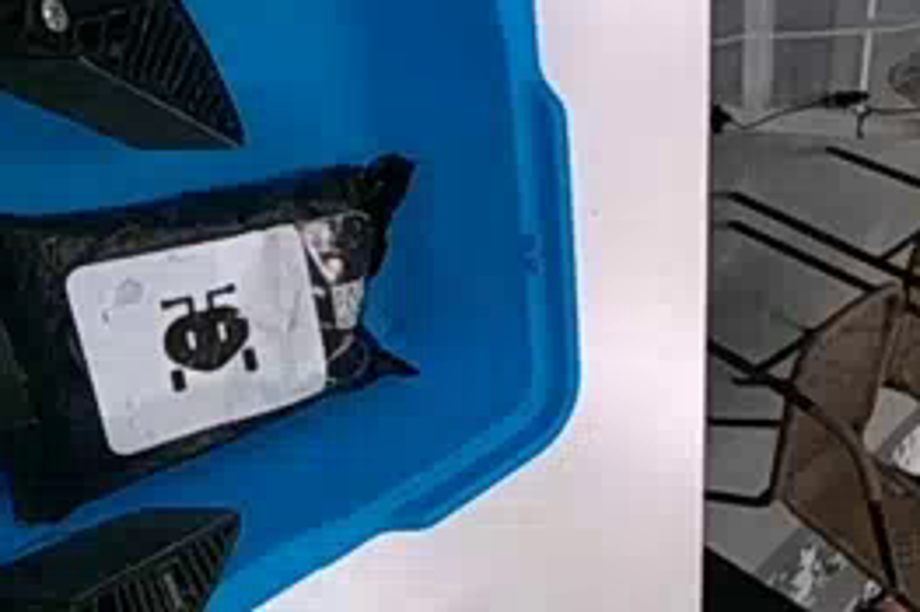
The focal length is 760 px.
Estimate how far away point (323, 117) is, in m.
0.260
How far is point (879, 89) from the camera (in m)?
2.220
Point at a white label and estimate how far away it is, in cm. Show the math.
Location: (131, 368)
Edge pixels: (83, 365), (318, 306)
Size in pixels = sqrt((318 - 83)^2 + (365 - 306)^2) = 242 px
Actual size: about 6.7 cm
Depth = focal length * actual size / size in pixels = 760 * 6.7 / 242 = 21.0 cm
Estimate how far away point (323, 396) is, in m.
0.259
